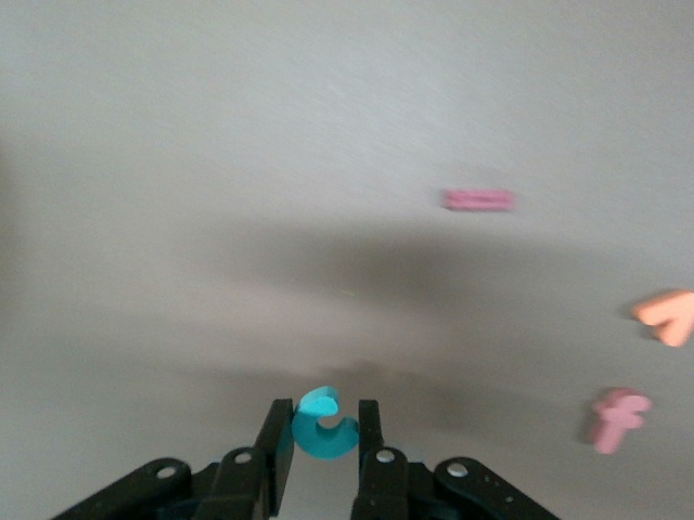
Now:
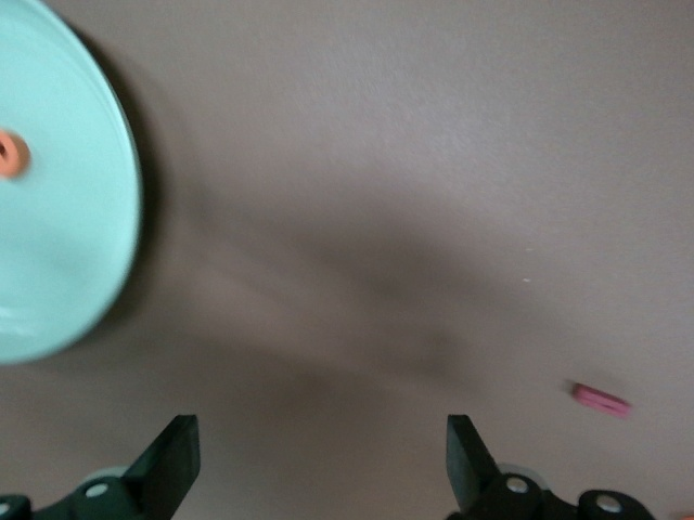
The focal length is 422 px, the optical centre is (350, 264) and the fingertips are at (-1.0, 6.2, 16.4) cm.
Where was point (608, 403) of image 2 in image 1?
[486, 197]
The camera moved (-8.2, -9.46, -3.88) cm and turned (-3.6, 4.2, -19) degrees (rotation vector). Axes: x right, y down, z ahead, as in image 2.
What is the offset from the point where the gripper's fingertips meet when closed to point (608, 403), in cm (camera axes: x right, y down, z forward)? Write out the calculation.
In image 1: (486, 197)
Lens distortion: small
Without the rotation = (486, 197) rotated by (3.6, -4.2, 19) degrees = (472, 214)
Disparity in y = 214 - 403 = -189 px
Pixels from centre = 214 - 264 = -50 px
Depth = (focal length * move down - pixels from centre * move ahead) / disparity = (422 * (-9.46) - (-50) * (-3.88)) / (-189) = (-3992.12 - 194) / (-189) = -4186.12 / (-189) = 22.1 cm
Right of the camera ≈ 13.7 cm
Down from the camera ≈ 7.3 cm
From the fingertips = (right, down, depth) - fingertips = (13.7, 7.3, 22.1) - (-1.0, 6.2, 16.4) = (14.7, 1.1, 5.7) cm
If I closed now, would that point be between the fingertips? no
